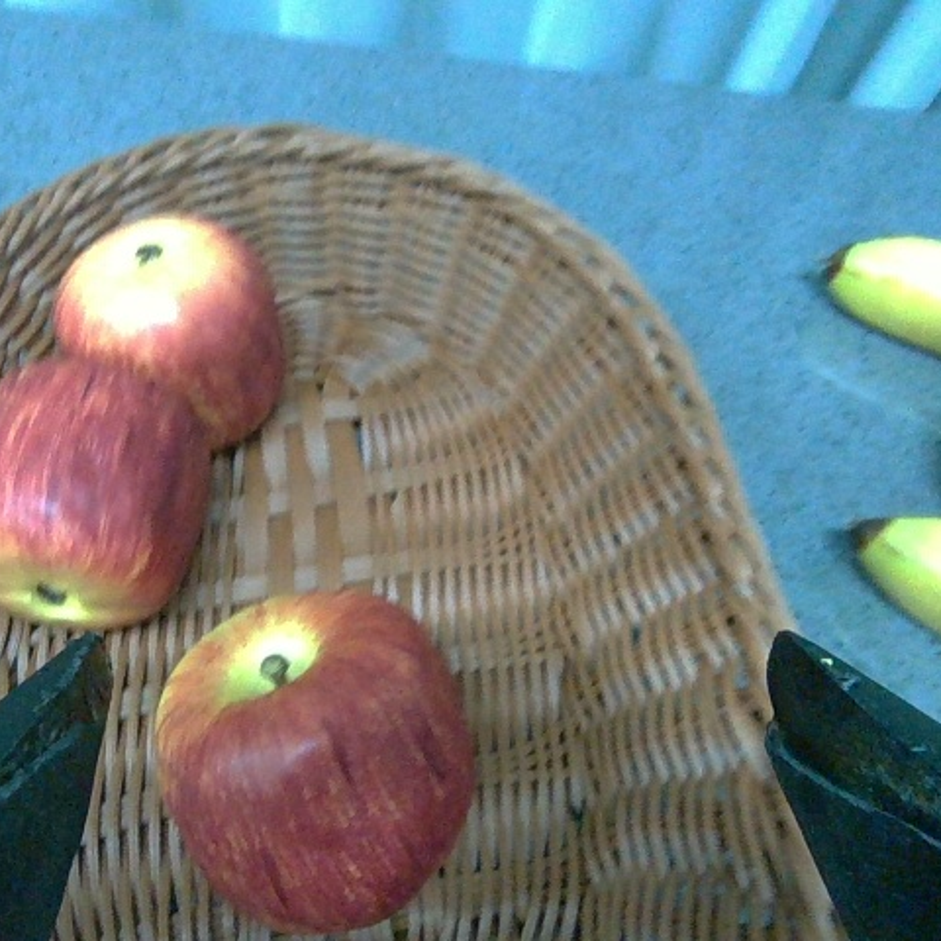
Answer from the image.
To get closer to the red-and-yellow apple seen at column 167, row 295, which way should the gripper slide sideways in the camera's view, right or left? Left
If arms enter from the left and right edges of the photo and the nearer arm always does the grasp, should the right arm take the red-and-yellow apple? No
